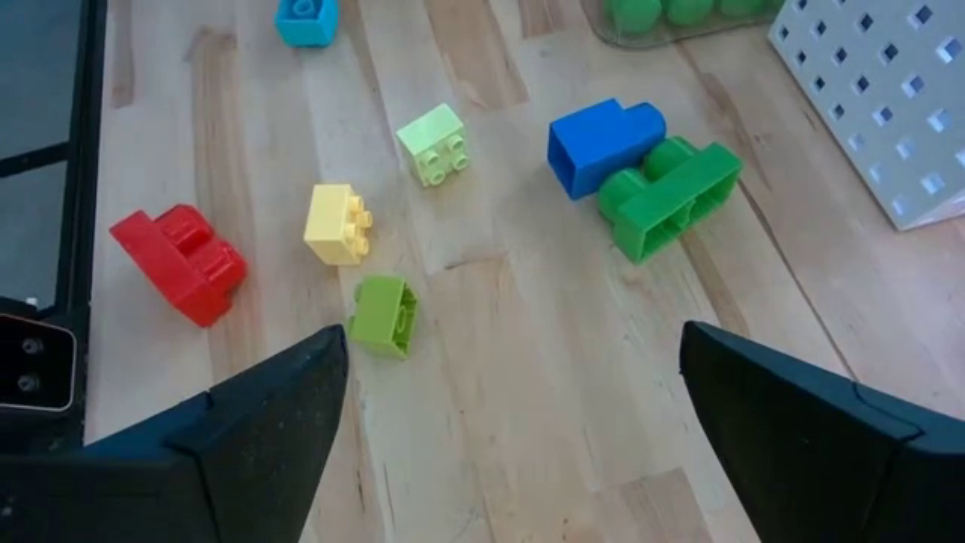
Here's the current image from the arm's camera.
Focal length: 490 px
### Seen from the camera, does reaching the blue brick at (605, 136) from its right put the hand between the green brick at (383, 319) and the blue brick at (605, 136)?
no

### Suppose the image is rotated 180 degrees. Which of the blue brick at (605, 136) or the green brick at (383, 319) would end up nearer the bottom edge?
the blue brick

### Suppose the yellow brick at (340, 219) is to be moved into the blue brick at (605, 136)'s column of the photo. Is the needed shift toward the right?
yes

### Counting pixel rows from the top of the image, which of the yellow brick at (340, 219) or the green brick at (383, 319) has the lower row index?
the yellow brick

